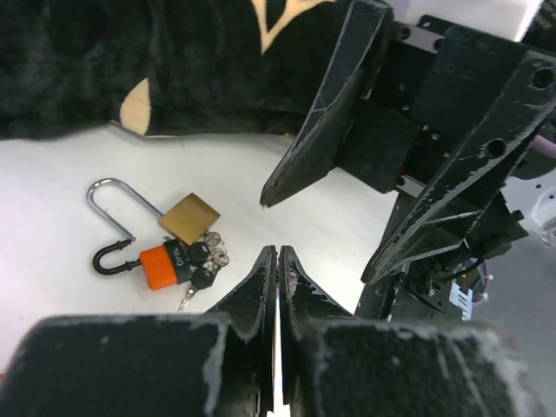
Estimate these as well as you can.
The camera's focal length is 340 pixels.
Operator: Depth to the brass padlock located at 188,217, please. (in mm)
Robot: 384 millimeters
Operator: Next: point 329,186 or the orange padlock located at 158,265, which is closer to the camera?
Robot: the orange padlock located at 158,265
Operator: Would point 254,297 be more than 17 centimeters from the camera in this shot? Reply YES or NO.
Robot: NO
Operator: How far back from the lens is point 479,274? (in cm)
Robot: 56.1 centimeters
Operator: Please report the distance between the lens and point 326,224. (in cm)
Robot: 48.8 centimeters
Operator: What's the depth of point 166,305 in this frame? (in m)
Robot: 0.341 meters
